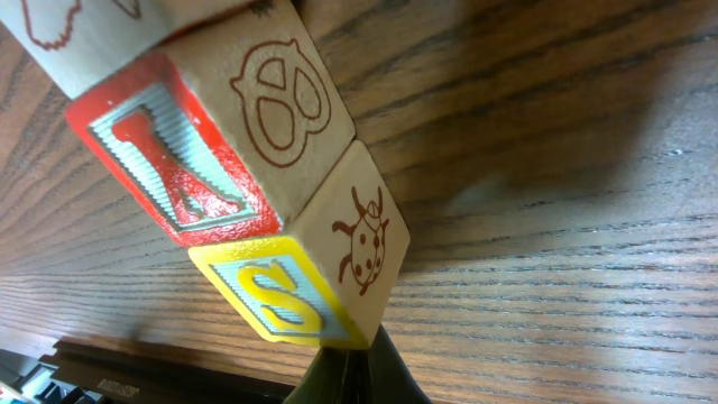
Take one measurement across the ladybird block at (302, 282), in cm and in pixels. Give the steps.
Real size ~ 4.1 cm
Edge pixels: (246, 319), (401, 218)
Size in pixels = sqrt((401 - 246)**2 + (319 - 218)**2) = 185 px
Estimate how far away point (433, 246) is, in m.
0.09
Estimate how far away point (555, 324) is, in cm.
9.1
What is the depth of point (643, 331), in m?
0.08
